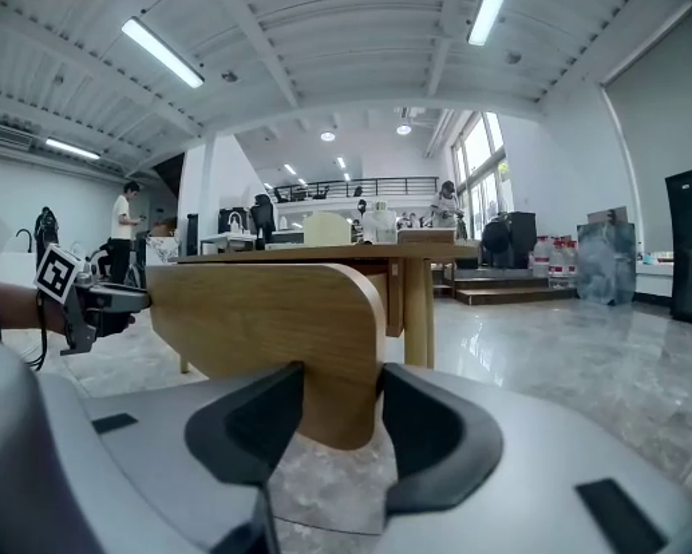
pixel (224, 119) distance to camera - 2.51 m
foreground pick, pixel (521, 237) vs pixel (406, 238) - pixel (406, 238)
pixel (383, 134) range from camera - 6.66 m
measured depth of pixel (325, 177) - 7.22 m
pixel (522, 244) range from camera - 2.46 m
